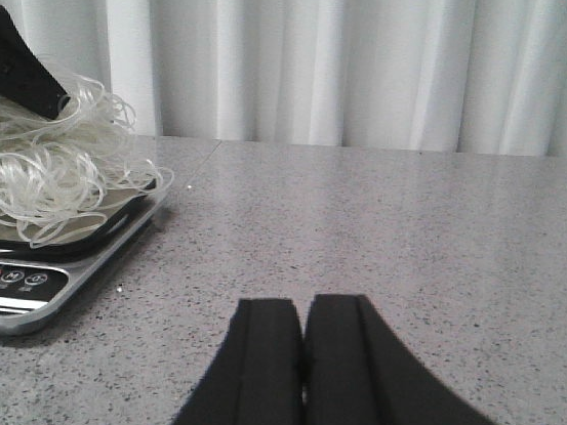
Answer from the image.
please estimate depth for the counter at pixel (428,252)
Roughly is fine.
40 centimetres.

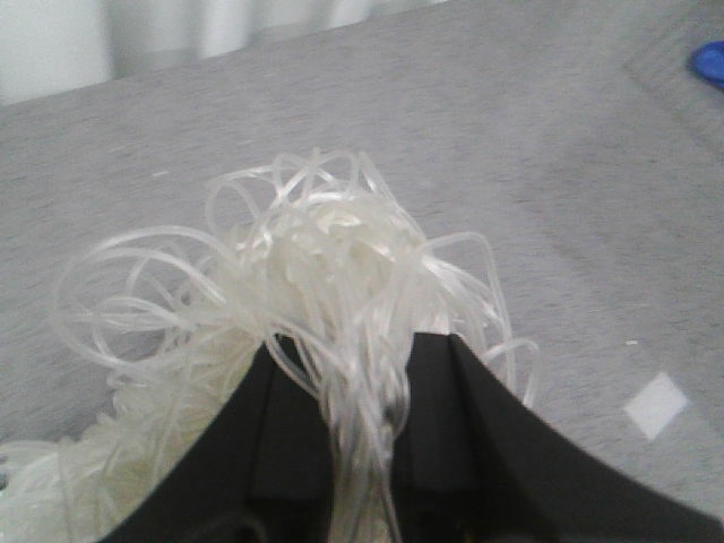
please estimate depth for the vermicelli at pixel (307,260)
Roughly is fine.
12 centimetres.

